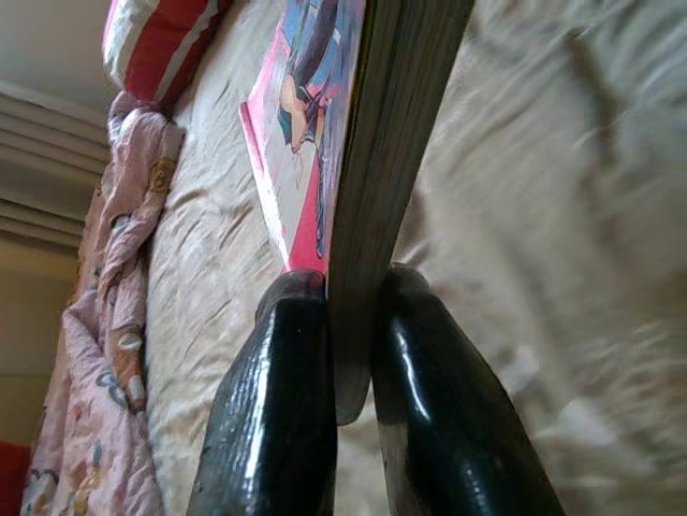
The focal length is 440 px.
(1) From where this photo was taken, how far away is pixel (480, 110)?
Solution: 28.9 cm
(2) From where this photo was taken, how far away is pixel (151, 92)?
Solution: 103.8 cm
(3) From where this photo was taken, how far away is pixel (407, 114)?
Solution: 6.1 cm
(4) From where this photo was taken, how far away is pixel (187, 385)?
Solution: 58.2 cm
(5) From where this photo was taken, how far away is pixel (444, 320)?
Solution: 6.9 cm
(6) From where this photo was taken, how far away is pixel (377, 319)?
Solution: 7.8 cm
